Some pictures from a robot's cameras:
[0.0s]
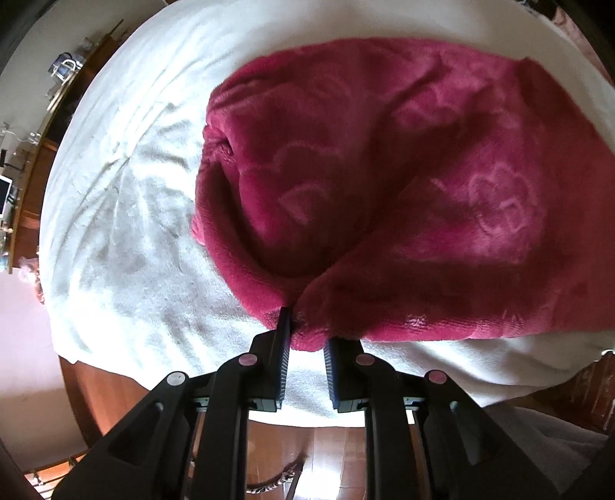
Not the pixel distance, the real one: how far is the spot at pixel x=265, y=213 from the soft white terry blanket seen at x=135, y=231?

about 19.8 centimeters

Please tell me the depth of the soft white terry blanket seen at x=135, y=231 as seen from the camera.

about 21.9 centimeters

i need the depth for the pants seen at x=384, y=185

about 13.3 centimeters

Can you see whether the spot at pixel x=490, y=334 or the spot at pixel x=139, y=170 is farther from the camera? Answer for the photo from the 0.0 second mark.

the spot at pixel x=139, y=170

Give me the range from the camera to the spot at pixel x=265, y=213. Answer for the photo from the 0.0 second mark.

about 12.2 centimeters

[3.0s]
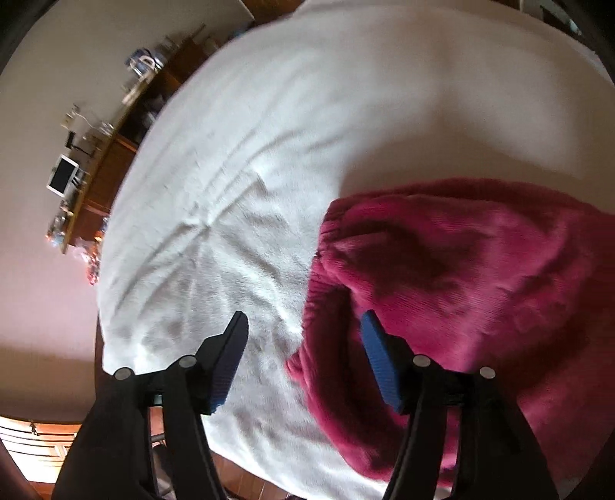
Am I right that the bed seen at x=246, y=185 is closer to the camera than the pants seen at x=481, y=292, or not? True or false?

false

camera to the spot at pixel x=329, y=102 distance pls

about 23.4 centimeters

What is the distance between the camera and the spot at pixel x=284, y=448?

about 18.5 centimeters

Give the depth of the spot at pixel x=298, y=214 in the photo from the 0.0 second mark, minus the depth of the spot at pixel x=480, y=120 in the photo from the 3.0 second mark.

-4.5 centimeters

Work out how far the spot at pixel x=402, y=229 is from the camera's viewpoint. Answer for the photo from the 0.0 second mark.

about 11.7 centimeters

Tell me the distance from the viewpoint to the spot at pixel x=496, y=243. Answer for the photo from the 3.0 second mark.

about 11.4 centimeters

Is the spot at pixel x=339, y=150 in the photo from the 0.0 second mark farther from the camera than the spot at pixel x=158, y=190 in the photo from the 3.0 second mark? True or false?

false

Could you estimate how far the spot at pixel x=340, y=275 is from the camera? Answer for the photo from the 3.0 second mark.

about 14.7 centimeters

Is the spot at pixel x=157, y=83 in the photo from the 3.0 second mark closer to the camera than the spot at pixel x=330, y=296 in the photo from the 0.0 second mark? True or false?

false

